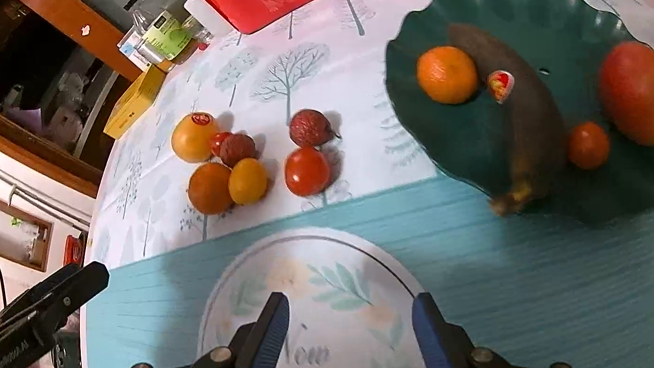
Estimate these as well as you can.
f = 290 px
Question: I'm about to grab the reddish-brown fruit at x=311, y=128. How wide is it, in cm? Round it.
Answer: 3 centimetres

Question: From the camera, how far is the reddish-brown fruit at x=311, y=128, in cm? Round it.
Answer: 20 centimetres

